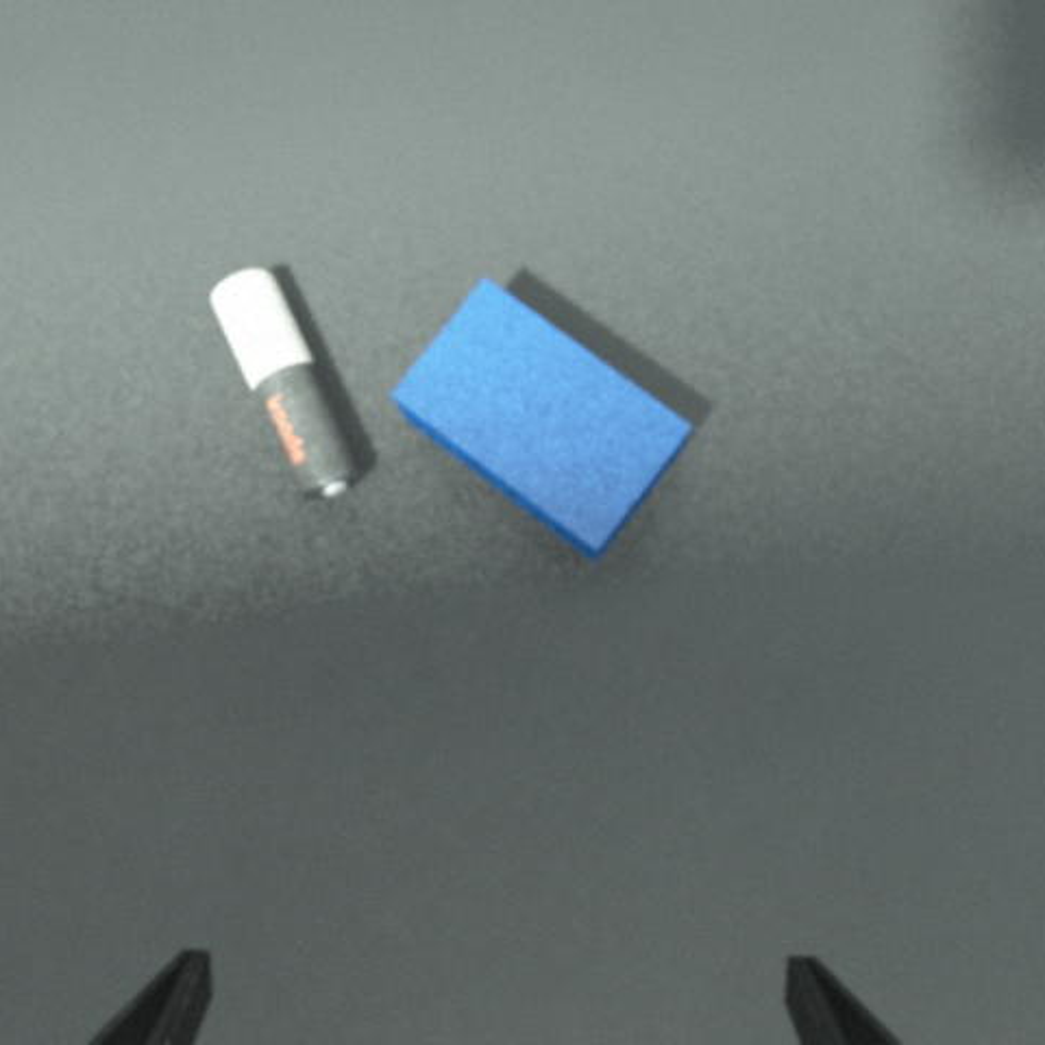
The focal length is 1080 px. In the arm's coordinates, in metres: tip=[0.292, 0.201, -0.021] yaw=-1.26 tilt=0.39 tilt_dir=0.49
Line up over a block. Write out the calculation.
Block: at (541, 419)
Going straight down, the gripper lands at: (519, 899)
Error right in the picture ≈ 0.006 m
Error up in the picture ≈ 0.096 m
Picture right, in the arm's axes = (cos(yaw), sin(yaw)) = (cos(-1.26), sin(-1.26)) = (0.306, -0.952)
Picture up, in the arm's axes = (-sin(yaw), cos(yaw)) = (0.952, 0.306)
Move = error right × picture right + error up × picture up = 0.006 × (0.306, -0.952) + 0.096 × (0.952, 0.306) = (0.093, 0.024) m
Goal = tip + move = (0.292, 0.201) + (0.093, 0.024) = (0.385, 0.225) m
Distance to move = √(0.093² + 0.024²) = 0.096 m
Lined up already (within 0.02 m)? 0.096 ≥ 0.02, so no
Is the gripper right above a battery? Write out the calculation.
Battery: at (288, 386)
Going straight down, the gripper lands at: (519, 899)
Error right in the picture ≈ -0.048 m
Error up in the picture ≈ 0.106 m
Picture right, in the arm's axes = (cos(yaw), sin(yaw)) = (cos(-1.26), sin(-1.26)) = (0.306, -0.952)
Picture up, in the arm's axes = (-sin(yaw), cos(yaw)) = (0.952, 0.306)
Move = error right × picture right + error up × picture up = -0.048 × (0.306, -0.952) + 0.106 × (0.952, 0.306) = (0.086, 0.078) m
Goal = tip + move = (0.292, 0.201) + (0.086, 0.078) = (0.378, 0.279) m
Distance to move = √(0.086² + 0.078²) = 0.116 m
Lined up (within 0.02 m)? 0.116 ≥ 0.02, so no
